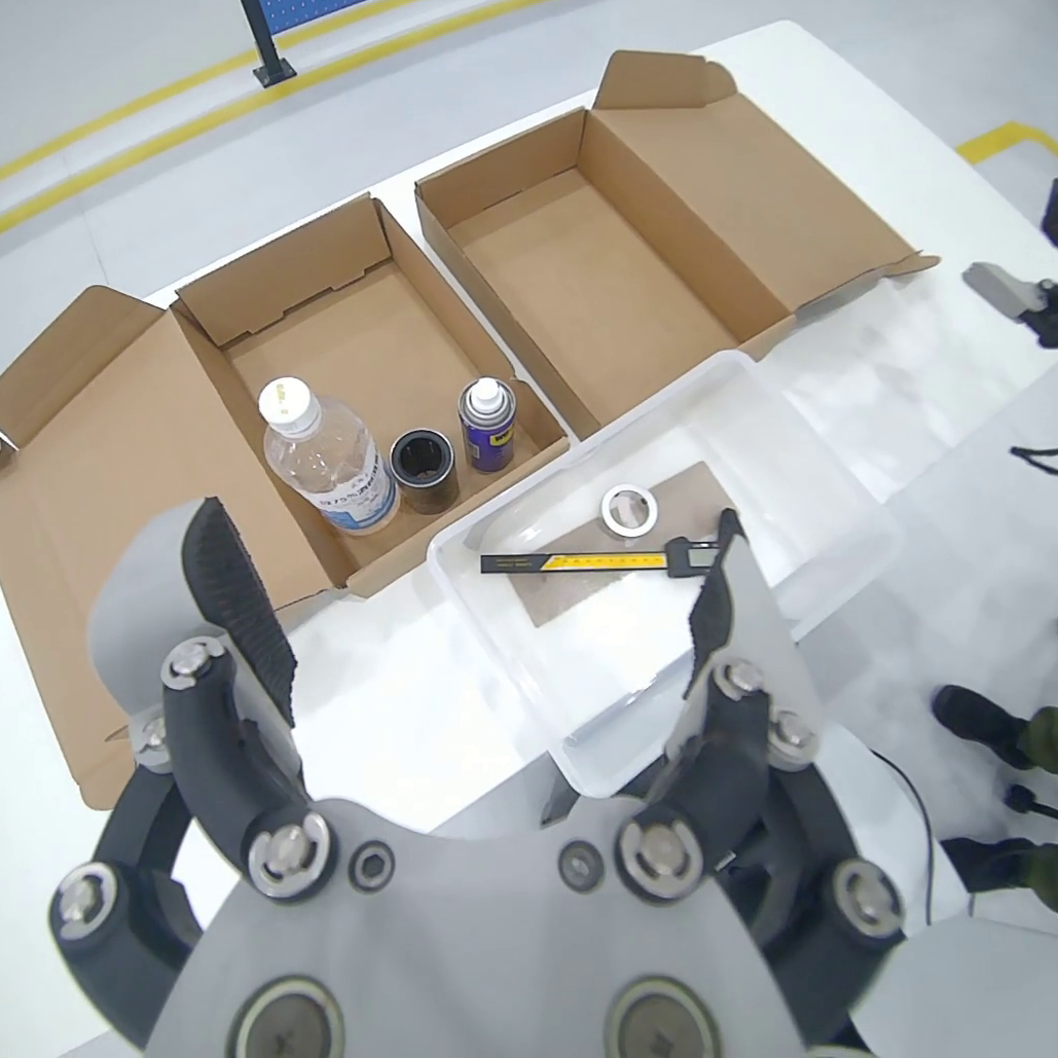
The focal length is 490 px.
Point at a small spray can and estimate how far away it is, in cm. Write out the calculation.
Pixel: (488, 436)
Opposite edges: (462, 425), (514, 425)
Span in the image = 514 - 462 = 52 px
True span ≈ 3.9 cm
Distance = focal length * true span / span in the image = 490 * 3.9 / 52 = 36.8 cm
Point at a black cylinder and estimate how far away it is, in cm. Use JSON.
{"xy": [426, 467], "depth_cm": 41.0}
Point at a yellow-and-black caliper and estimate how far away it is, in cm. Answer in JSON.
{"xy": [591, 562], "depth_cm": 42.3}
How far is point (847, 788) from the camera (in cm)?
72.3
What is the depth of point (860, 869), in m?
0.07
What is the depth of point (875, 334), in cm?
50.3
